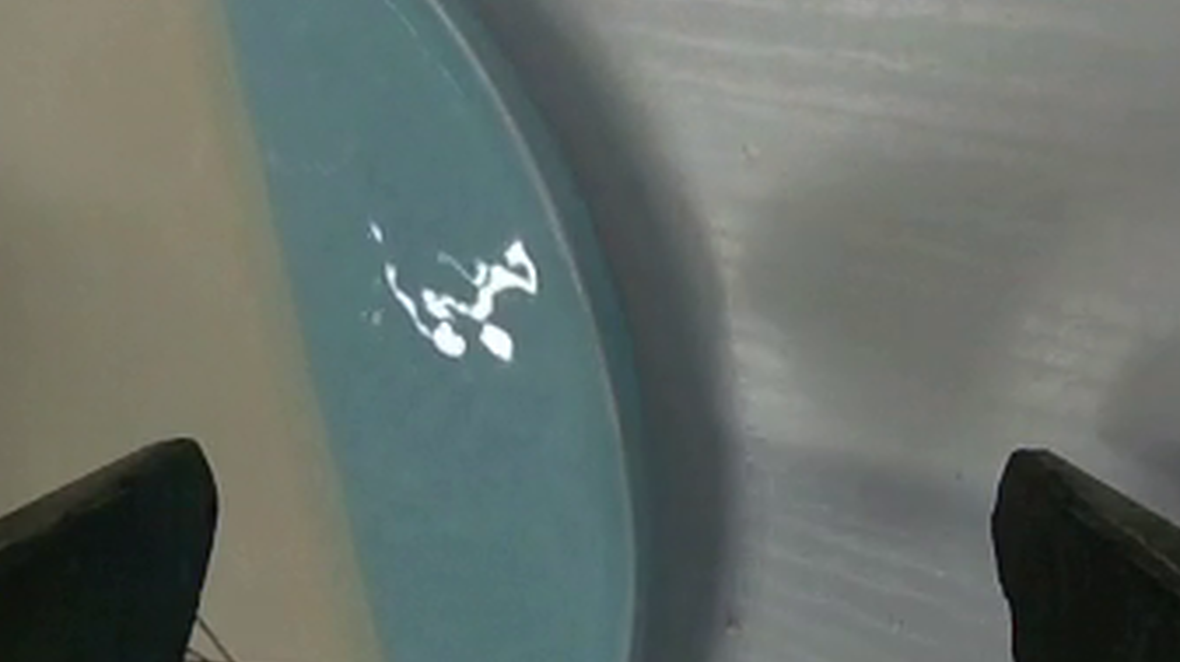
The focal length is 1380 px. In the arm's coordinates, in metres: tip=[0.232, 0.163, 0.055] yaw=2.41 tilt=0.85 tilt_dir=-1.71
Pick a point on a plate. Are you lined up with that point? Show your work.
Plate: pixel (155, 155)
Going straight down, the gripper lands at: (779, 390)
Gap right in the image: about -0.120 m
Gap up in the image: about 0.026 m
Image right, in the arm's axes = (cos(yaw), sin(yaw)) = (cos(2.41), sin(2.41)) = (-0.744, 0.668)
Image up, in the arm's axes = (-sin(yaw), cos(yaw)) = (-0.668, -0.744)
Move = gap right * image right + gap up * image up = -0.120 * (-0.744, 0.668) + 0.026 * (-0.668, -0.744) = (0.072, -0.100) m
Target = tip + move = (0.232, 0.163) + (0.072, -0.100) = (0.304, 0.063) m
Length of the move = sqrt(0.072^2 + (-0.100)^2) = 0.123 m
Lined up (within 0.02 m)? 0.123 >= 0.02, so no
